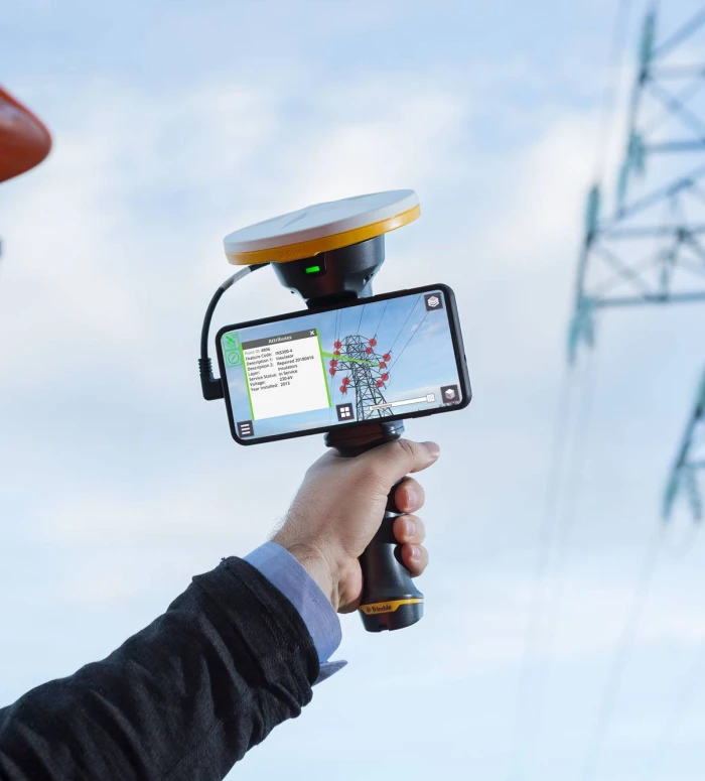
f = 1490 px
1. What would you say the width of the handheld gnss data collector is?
17.7 centimeters
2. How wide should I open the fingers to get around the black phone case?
8.1 centimeters
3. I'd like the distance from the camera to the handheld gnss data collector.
100.1 centimeters
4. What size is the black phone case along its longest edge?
16.0 centimeters
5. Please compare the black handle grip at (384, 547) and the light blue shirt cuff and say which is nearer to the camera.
The light blue shirt cuff
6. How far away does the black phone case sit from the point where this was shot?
100.1 centimeters
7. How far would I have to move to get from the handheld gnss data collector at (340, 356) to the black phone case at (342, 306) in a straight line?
3.3 centimeters
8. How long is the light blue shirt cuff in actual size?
8.8 centimeters
